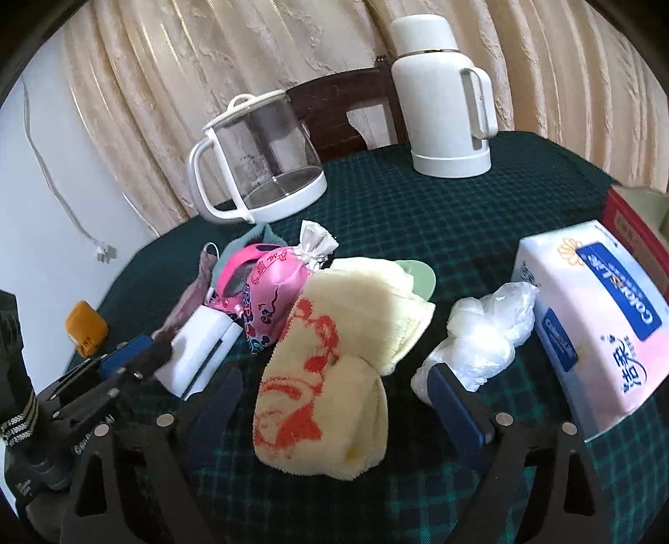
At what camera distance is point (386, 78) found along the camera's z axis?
0.458 meters

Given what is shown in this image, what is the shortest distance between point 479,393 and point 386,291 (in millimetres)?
82

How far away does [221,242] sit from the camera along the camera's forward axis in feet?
1.290

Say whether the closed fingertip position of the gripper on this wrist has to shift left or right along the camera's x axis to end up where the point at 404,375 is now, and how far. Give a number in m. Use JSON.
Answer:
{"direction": "right", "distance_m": 0.041}

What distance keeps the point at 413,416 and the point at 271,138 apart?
35.4 centimetres

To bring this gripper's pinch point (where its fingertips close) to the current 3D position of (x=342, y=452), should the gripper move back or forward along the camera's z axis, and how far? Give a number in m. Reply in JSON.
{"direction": "back", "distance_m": 0.036}

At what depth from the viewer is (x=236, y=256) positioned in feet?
0.695

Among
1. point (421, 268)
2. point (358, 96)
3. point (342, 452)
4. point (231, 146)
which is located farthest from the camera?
point (358, 96)

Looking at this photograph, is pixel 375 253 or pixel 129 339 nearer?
pixel 375 253

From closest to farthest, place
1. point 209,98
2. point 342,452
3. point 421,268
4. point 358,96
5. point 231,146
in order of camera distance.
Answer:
point 342,452
point 421,268
point 231,146
point 209,98
point 358,96

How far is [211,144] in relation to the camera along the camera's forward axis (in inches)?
11.01

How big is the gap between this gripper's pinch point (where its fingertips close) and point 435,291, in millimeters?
101

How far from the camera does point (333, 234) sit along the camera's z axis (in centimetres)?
28.9

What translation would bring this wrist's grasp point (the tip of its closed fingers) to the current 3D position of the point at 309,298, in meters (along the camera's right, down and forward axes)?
(-0.015, -0.035, 0.007)

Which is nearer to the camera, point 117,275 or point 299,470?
point 299,470

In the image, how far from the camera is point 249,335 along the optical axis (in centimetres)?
19.5

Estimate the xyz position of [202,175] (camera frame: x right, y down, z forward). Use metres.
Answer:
(-0.390, -0.347, 0.625)

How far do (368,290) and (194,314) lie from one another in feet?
0.560

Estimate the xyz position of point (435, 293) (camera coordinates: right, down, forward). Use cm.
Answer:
(7.5, -0.1, 18.5)

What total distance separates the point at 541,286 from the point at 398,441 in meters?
0.121

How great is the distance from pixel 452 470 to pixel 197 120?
0.751 metres

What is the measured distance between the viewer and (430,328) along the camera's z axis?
166 millimetres

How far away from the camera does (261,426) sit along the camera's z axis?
0.110m

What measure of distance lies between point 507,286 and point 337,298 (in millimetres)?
98

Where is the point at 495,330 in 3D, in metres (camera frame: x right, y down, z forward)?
(0.082, 0.018, 0.114)

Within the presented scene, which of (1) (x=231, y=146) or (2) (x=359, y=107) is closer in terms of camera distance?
(1) (x=231, y=146)

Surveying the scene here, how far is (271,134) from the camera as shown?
0.295 m
